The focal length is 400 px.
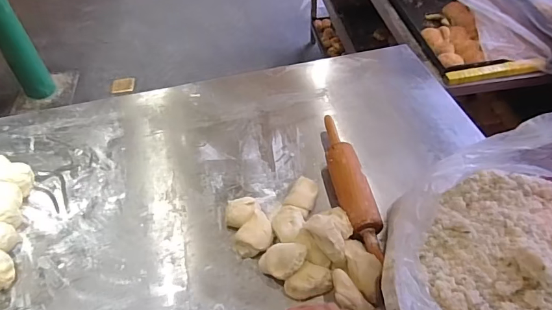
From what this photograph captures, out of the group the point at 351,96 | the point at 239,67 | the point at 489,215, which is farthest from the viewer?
the point at 239,67

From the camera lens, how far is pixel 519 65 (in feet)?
3.077

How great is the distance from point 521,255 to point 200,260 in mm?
433

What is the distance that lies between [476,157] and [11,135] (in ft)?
2.789

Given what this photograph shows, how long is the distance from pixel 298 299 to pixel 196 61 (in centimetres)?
195.8

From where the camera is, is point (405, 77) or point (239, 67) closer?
point (405, 77)

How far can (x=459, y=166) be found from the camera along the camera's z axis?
478mm

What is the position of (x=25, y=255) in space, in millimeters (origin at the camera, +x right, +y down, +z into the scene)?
(-397, 159, 636)

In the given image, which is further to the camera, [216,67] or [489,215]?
[216,67]

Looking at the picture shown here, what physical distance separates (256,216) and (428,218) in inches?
10.37

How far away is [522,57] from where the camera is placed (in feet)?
3.085

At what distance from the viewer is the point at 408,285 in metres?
0.437

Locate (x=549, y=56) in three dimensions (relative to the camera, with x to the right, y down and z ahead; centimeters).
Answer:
(62.7, -22.6, 92.4)

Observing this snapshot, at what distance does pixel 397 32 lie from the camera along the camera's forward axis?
3.658 ft

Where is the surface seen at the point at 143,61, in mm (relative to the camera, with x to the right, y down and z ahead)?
(-761, -534, 2308)

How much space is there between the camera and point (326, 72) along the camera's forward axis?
0.924 metres

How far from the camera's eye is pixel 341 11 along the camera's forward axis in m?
1.764

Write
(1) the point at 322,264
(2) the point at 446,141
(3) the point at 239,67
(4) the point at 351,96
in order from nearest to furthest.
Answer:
(1) the point at 322,264, (2) the point at 446,141, (4) the point at 351,96, (3) the point at 239,67

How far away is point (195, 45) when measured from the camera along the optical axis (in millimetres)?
2389

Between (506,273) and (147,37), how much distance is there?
236.7 centimetres

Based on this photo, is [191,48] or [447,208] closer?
[447,208]

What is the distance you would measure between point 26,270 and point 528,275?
2.279ft

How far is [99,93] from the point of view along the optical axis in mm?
2128
